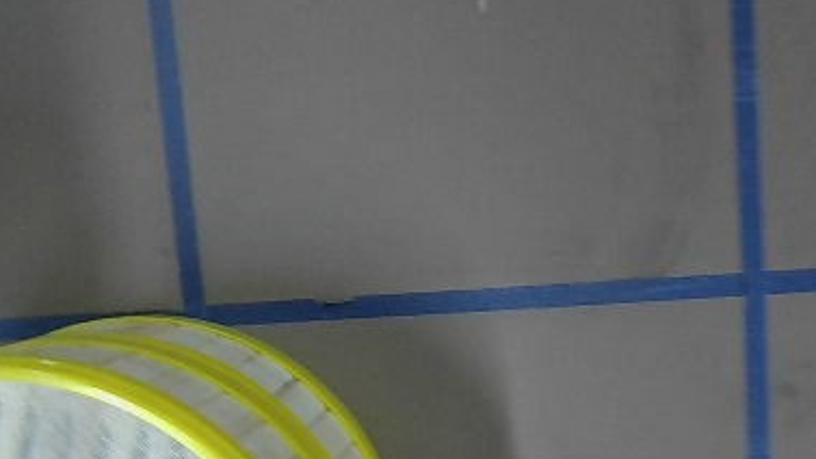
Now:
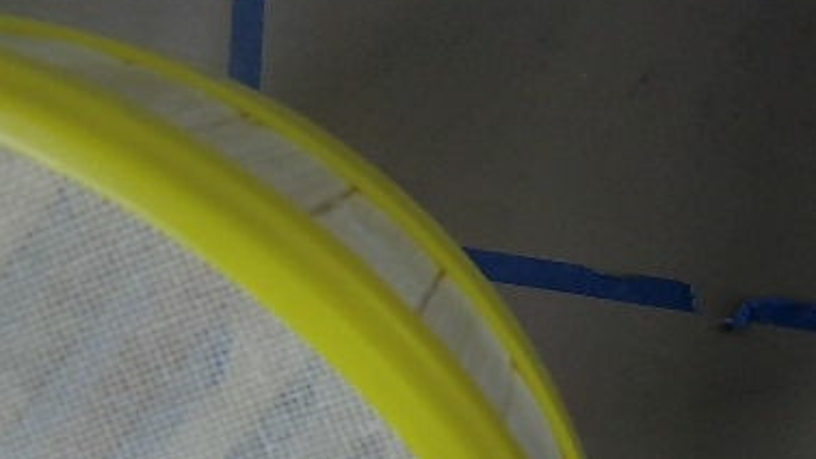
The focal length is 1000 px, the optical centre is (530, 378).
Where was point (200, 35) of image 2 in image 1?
[711, 148]
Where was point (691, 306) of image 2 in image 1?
out of view
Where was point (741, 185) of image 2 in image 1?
out of view
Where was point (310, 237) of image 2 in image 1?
moved
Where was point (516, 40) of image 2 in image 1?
out of view
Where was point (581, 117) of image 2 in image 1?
out of view
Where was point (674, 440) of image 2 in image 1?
out of view
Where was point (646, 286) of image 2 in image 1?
out of view
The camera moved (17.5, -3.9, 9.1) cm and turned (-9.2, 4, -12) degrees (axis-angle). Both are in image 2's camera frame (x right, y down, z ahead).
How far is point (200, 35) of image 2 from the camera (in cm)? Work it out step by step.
Match in image 1: (711, 148)
Lens distortion: small
Without the rotation = (711, 148) rotated by (9.2, -4, 12) degrees = (709, 14)
Parallax in x = 709 - 200 = 509 px
Pixels from centre = 709 - 530 = 179 px
Depth = (focal length * move right - pixels from centre * move ahead) / parallax = (1000 * 17.5 - 179 * 9.1) / 509 = (17500 - 1628.9) / 509 = 15871.1 / 509 = 31.2 cm
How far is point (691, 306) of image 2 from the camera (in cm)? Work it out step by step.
Match in image 1: out of view, so can't triangulate
Depth by eye ~ 33.5 cm
